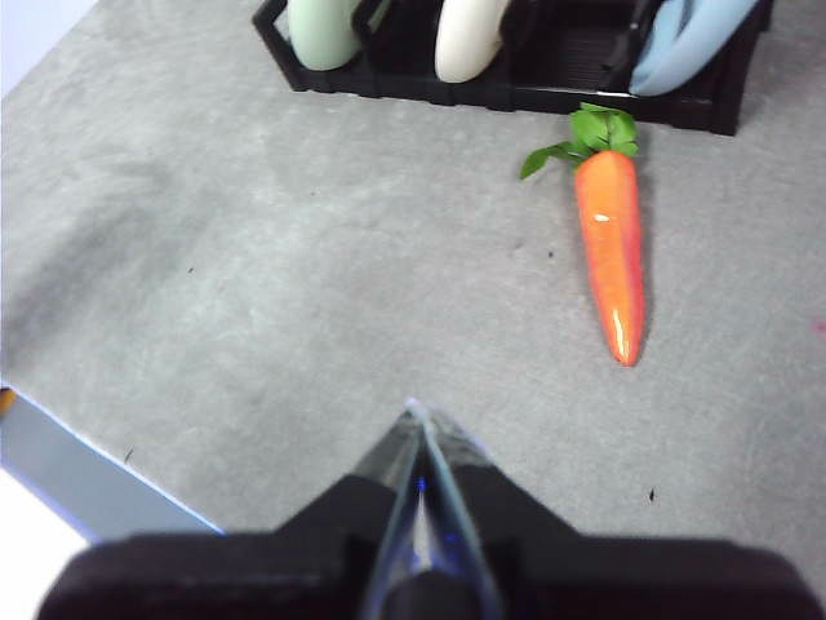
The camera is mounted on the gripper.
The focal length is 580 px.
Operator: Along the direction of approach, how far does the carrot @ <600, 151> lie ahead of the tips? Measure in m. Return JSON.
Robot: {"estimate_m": 0.290}
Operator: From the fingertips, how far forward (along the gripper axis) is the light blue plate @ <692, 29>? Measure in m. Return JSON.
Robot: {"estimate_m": 0.232}
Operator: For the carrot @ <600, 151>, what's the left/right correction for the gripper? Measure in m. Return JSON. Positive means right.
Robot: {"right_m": 0.120}
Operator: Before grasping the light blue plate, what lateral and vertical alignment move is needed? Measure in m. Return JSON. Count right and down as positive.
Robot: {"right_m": 0.145, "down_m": -0.099}
